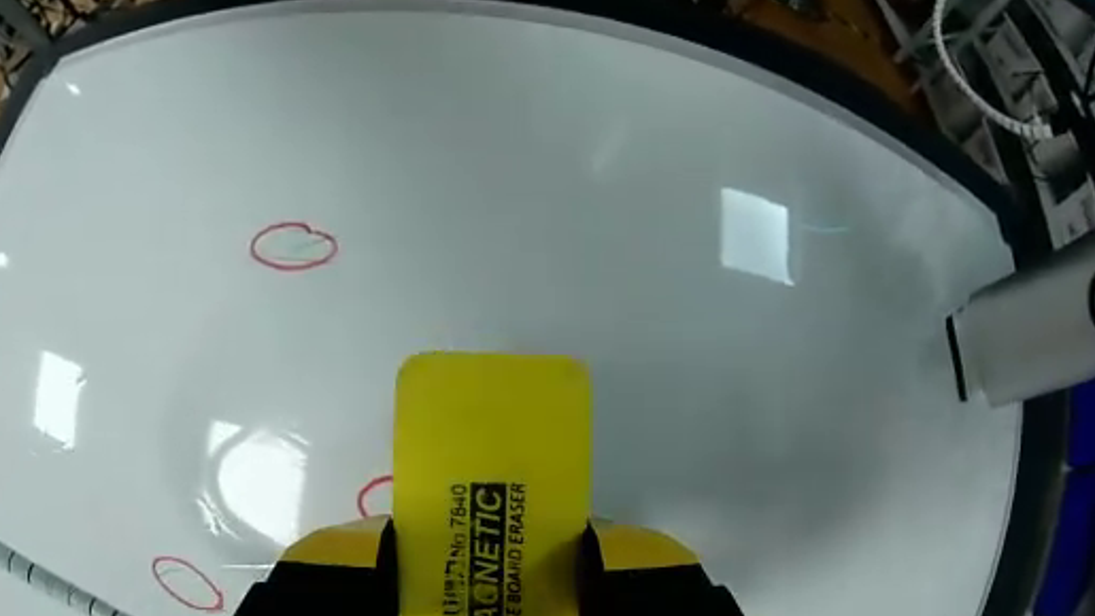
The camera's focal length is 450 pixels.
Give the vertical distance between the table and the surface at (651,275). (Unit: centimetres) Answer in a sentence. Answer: Measured up from the table, the surface at (651,275) is at 0.0 centimeters.
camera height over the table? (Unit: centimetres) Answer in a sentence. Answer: The camera is 15.8 centimeters above the table.
